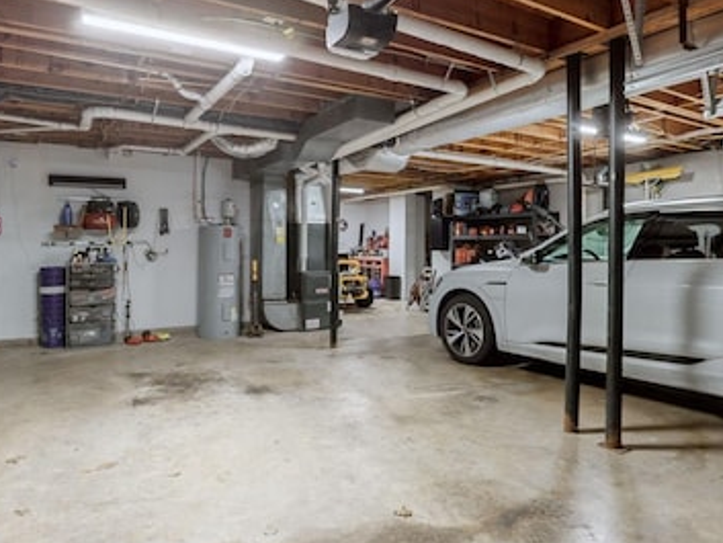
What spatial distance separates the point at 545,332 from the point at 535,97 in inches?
67.4

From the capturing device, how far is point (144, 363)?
16.0 ft

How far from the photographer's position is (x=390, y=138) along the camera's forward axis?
5.10 meters

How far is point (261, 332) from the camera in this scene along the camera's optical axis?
654 cm

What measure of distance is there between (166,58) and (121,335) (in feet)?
12.8

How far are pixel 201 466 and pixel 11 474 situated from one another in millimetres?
889

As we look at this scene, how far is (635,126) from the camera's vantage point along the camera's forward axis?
553 cm

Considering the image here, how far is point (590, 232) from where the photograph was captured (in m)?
4.16

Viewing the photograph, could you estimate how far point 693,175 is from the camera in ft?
22.4

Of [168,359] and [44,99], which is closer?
[44,99]

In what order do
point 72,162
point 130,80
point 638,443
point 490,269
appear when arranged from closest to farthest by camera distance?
point 638,443 → point 130,80 → point 490,269 → point 72,162

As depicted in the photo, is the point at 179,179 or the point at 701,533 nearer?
the point at 701,533

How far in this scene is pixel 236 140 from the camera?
577 cm

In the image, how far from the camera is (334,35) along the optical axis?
229 cm

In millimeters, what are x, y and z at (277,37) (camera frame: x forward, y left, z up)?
(2846, 465, 1274)

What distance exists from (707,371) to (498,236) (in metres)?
5.55

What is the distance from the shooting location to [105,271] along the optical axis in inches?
228

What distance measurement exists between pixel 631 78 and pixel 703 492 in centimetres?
214

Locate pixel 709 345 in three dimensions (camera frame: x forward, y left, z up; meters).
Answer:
(3.23, -1.98, -0.41)

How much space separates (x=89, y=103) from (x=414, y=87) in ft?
8.72

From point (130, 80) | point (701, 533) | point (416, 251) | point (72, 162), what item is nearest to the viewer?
point (701, 533)

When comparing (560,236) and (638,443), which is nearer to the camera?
(638,443)

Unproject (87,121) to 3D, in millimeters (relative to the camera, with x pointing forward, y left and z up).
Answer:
(4417, 2361, 1283)
